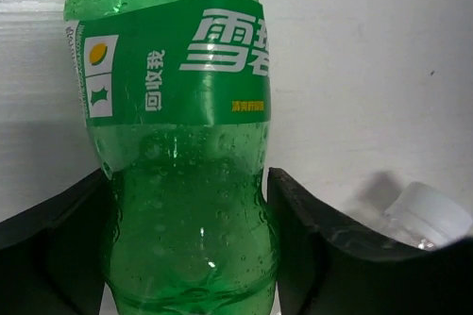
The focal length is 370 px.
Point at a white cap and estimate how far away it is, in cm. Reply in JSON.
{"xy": [423, 209], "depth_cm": 16.0}
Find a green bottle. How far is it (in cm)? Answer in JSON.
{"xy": [167, 30], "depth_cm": 9.5}
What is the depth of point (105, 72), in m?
0.100
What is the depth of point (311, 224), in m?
0.087
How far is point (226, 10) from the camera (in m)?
0.097
